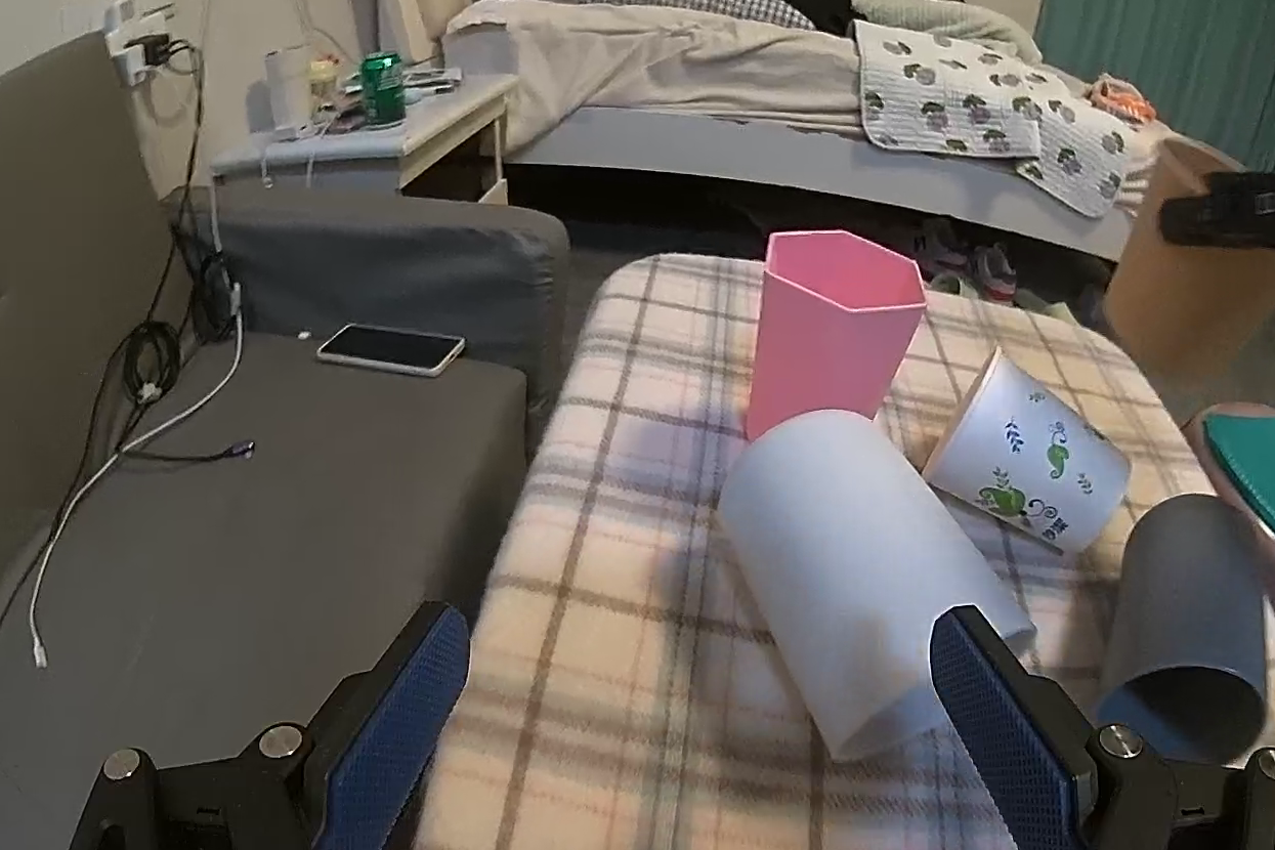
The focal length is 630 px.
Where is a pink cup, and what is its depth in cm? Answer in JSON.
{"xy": [825, 336], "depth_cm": 22.3}
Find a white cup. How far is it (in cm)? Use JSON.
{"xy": [1019, 456], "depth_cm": 23.2}
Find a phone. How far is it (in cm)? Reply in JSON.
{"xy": [359, 345], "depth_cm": 63.2}
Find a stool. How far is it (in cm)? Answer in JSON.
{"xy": [1235, 442], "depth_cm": 41.2}
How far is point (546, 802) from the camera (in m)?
0.165
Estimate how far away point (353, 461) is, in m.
0.519
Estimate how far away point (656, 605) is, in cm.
22.4
